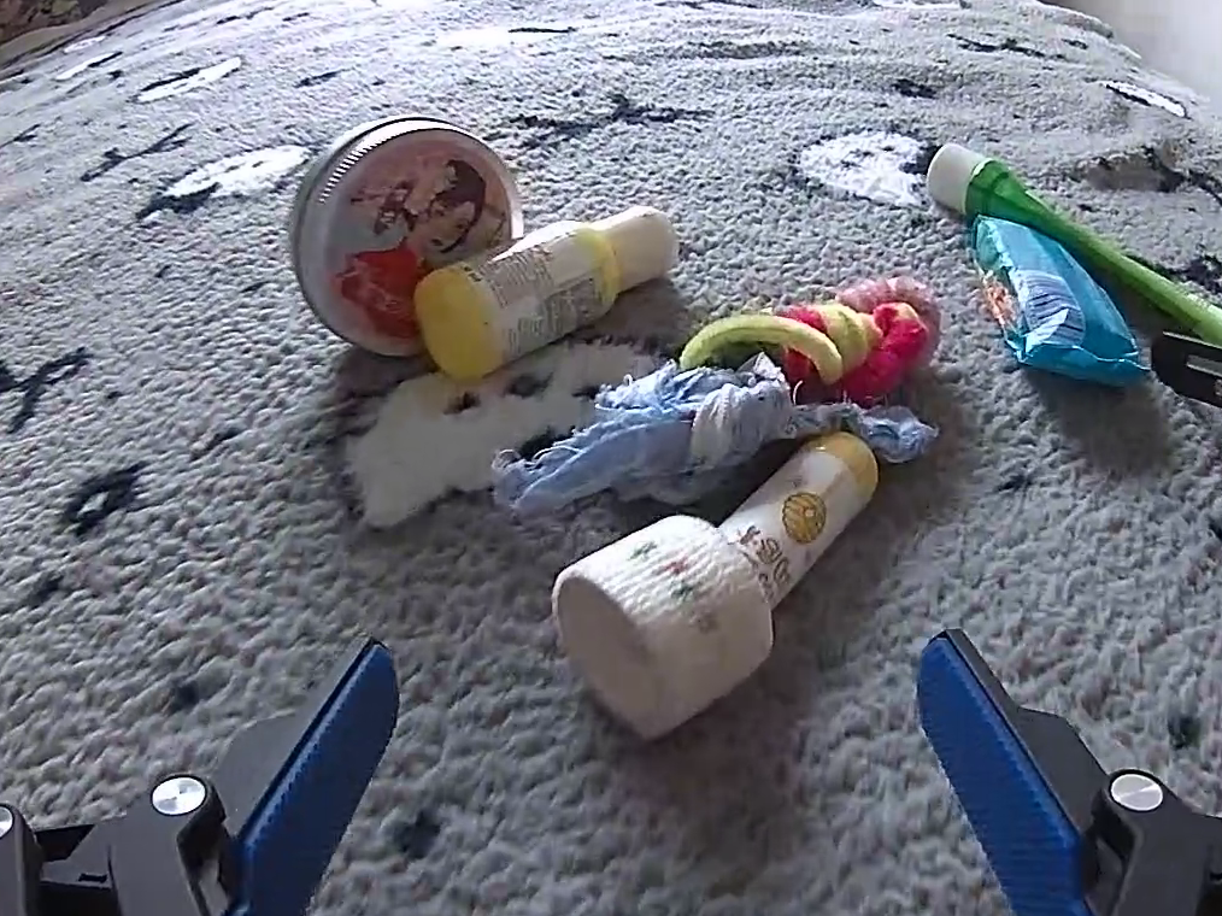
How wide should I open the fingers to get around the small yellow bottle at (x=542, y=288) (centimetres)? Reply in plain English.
Approximately 3.0 cm.
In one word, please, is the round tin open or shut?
Shut
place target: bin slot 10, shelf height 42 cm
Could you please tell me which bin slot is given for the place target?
The place target is bin slot 10.
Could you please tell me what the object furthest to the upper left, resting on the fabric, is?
It is a round metal tin with a picture of a woman on its lid.
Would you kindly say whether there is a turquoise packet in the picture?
Yes, there is.
